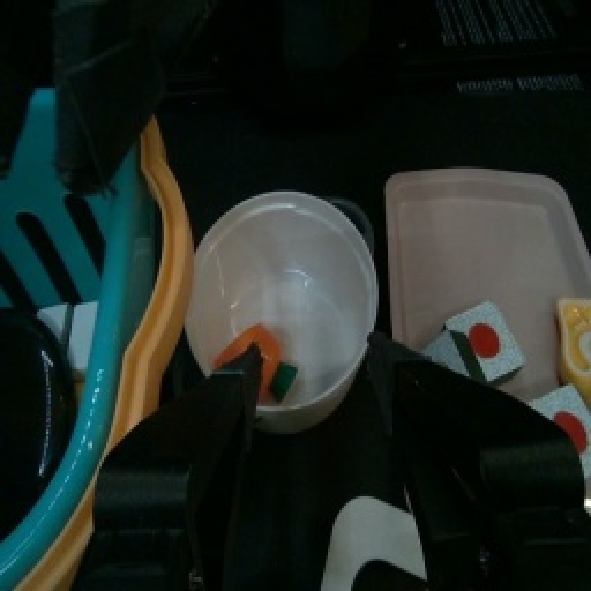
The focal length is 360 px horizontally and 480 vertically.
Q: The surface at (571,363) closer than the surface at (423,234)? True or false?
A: True.
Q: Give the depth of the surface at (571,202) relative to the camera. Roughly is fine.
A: Around 0.33 m.
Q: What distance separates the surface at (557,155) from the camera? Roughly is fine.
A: Around 0.36 m.
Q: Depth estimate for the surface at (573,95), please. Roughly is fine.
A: Around 0.39 m.
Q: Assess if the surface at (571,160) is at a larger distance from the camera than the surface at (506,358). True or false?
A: True.
